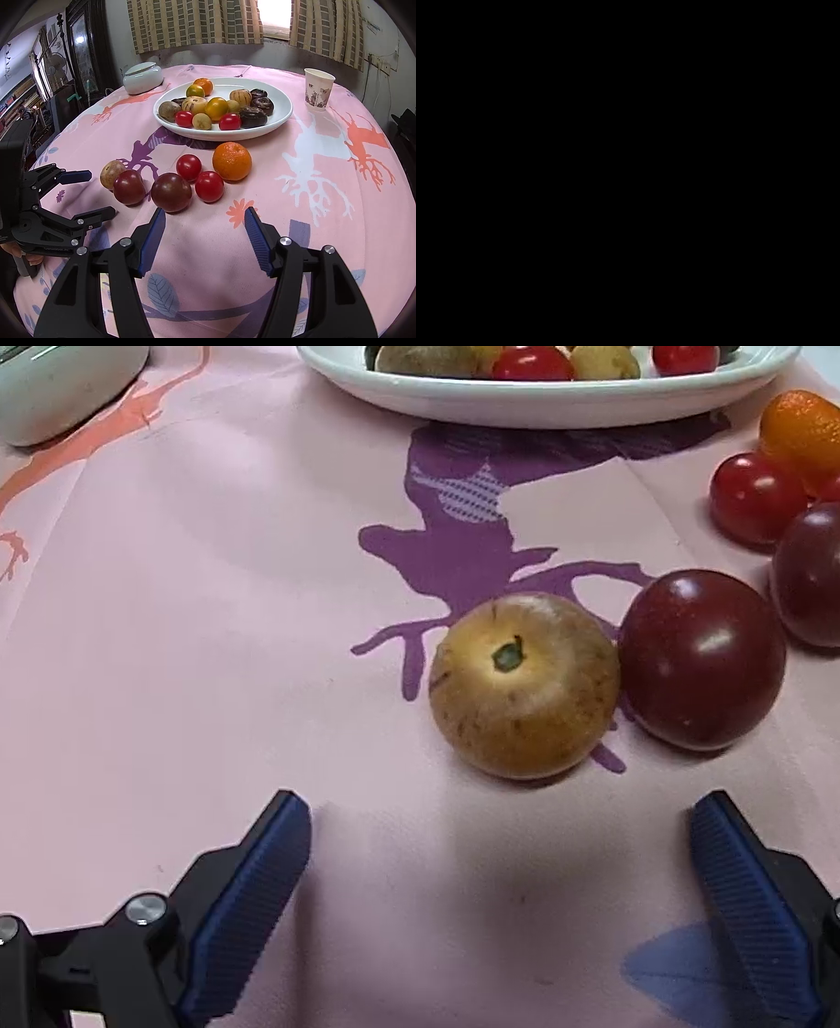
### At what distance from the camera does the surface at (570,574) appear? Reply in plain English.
About 0.156 m.

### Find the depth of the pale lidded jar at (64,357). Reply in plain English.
About 0.264 m from the camera.

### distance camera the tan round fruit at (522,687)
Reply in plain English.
Estimated at 0.108 m.

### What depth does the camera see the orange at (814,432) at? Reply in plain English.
Roughly 0.142 m from the viewpoint.

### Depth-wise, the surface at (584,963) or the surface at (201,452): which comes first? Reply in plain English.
It looks like the surface at (584,963) is nearer.

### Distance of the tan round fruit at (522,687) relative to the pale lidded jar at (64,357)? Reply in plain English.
Approximately 0.364 m.

